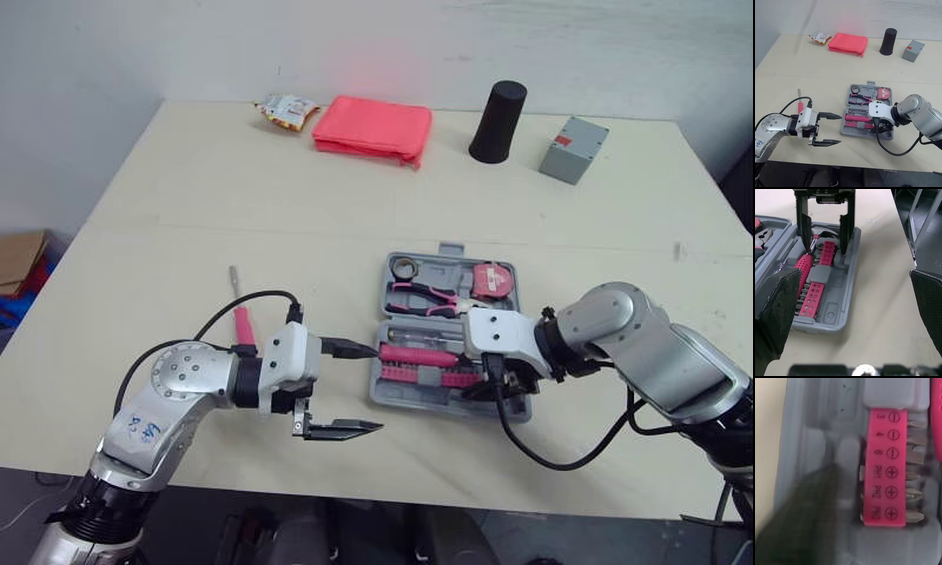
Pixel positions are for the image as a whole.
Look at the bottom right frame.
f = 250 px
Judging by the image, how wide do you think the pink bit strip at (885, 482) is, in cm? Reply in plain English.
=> The real width of the pink bit strip at (885, 482) is roughly 1.6 centimeters.
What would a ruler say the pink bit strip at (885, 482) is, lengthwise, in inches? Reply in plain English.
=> The length of the pink bit strip at (885, 482) is about 1.8 inches.
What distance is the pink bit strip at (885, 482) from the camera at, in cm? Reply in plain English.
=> From where the picture was taken, the pink bit strip at (885, 482) is about 9.8 centimeters away.
